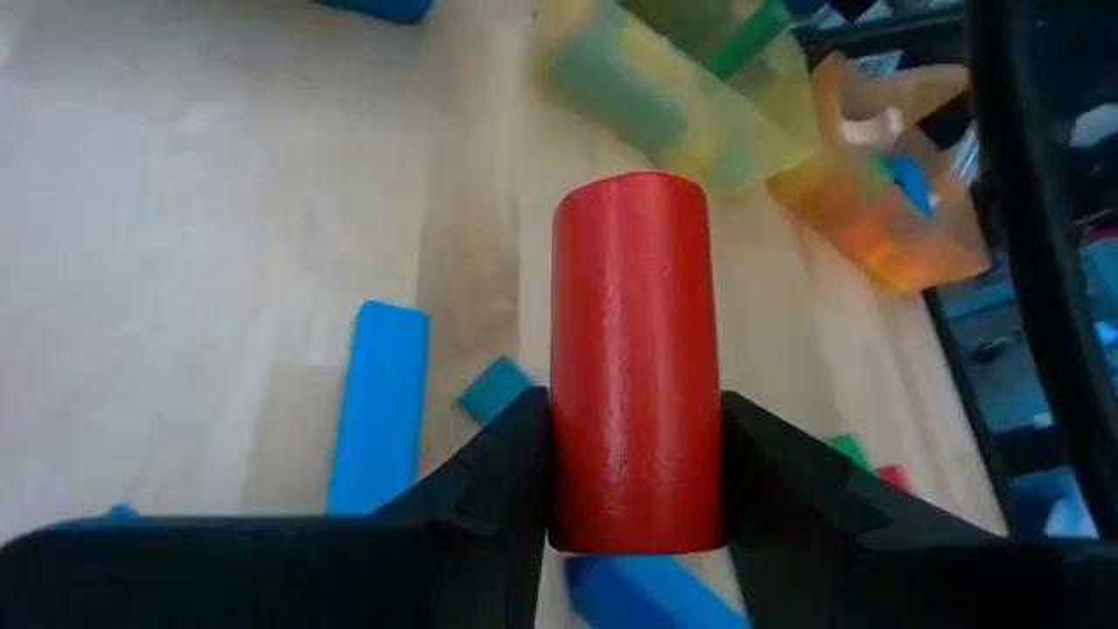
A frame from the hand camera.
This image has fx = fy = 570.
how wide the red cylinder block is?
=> 2.7cm
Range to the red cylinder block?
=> 8.8cm
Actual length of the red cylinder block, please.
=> 6.0cm
